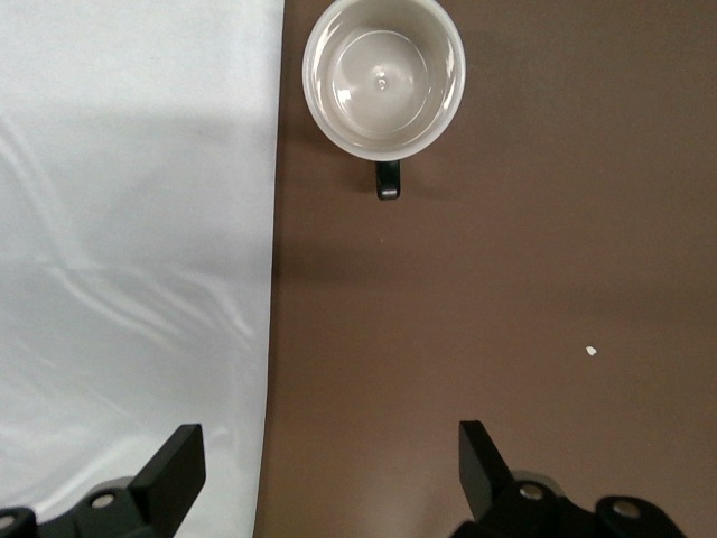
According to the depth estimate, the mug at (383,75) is 32.7 centimetres from the camera.
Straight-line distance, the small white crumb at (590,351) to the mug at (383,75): 30.8 centimetres.
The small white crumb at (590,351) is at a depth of 40.4 centimetres.
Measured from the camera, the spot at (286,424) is 44.7 centimetres away.
